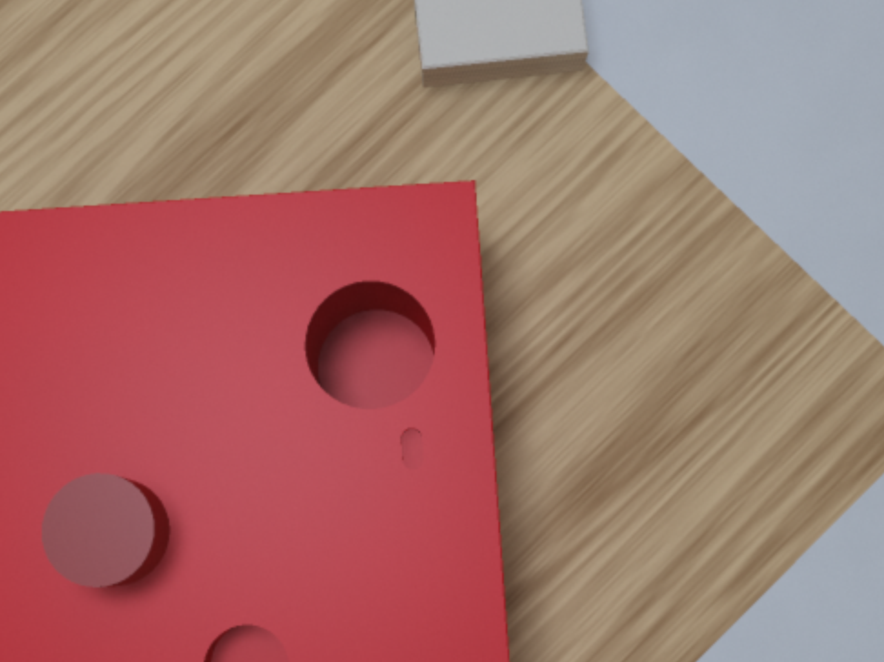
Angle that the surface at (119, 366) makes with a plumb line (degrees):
90°
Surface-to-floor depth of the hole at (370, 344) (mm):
41 mm
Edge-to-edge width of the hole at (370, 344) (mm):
38 mm
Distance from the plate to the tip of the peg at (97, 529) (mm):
20 mm
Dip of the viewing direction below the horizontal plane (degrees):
79°
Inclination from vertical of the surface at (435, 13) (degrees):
90°
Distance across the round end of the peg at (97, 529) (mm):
31 mm
